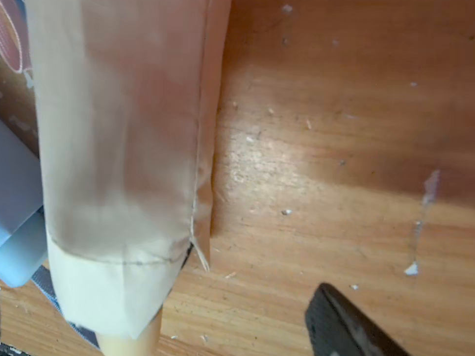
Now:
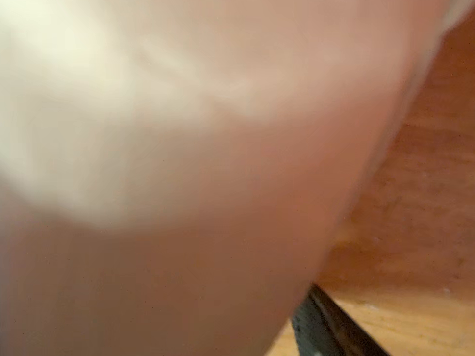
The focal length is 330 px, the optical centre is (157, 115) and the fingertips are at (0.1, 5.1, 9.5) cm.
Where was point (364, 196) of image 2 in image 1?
[314, 1]
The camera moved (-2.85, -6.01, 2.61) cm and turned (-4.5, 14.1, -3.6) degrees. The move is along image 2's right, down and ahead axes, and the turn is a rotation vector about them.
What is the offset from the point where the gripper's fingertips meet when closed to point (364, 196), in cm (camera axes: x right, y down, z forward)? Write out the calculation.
In image 1: (314, 1)
Lens distortion: small
Without the rotation = (314, 1) rotated by (4.5, -14.1, 3.6) degrees = (233, -11)
Shift in y = -11 - 196 = -207 px
Pixels from centre = -11 - 115 = -126 px
Depth = (focal length · move down - pixels from centre · move ahead) / shift = (330 · (-6.01) - (-126) · 2.61) / (-207) = (-1983.3 - (-328.86)) / (-207) = -1654.44 / (-207) = 8.0 cm
Right of the camera ≈ 5.0 cm
Down from the camera ≈ 1.8 cm
Offset = (right, down, depth) - fingertips = (5.0, 1.8, 8.0) - (0.1, 5.1, 9.5) = (4.9, -3.3, -1.5) cm
Between the fingers? no
